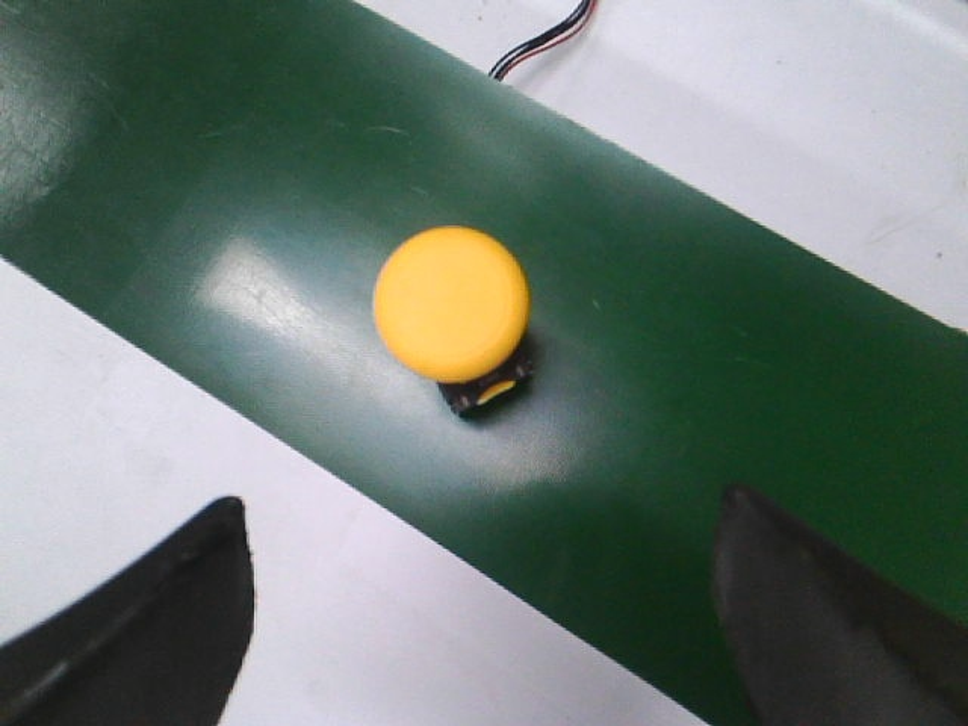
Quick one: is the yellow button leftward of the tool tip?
Yes.

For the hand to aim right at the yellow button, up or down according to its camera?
Up.

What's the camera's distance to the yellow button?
About 17.5 centimetres.

